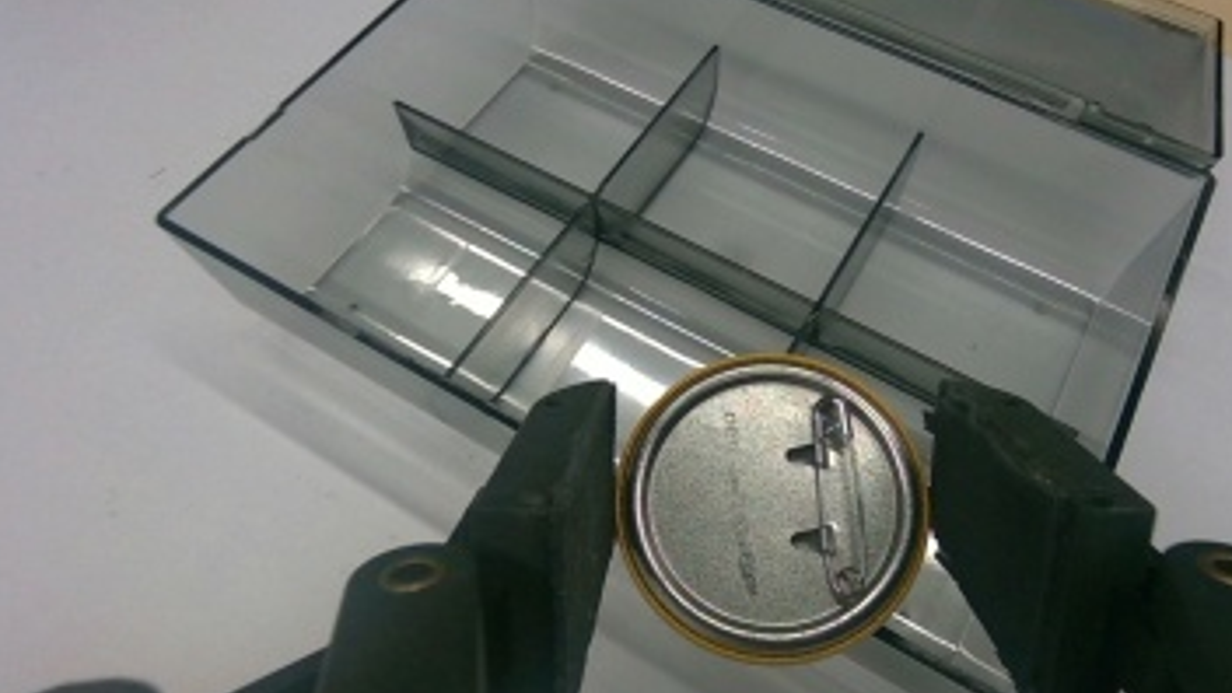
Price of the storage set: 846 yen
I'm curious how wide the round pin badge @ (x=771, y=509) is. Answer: I'd put it at 38 mm.
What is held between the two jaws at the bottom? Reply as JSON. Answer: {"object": "round pin badge"}
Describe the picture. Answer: A dark gripper holds a round pin badge, with its metal back and pin showing, in front of an open, clear plastic box with dividers.
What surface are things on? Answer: They are on a plain white or light grey surface.
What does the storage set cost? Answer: The storage set costs 846 yen.
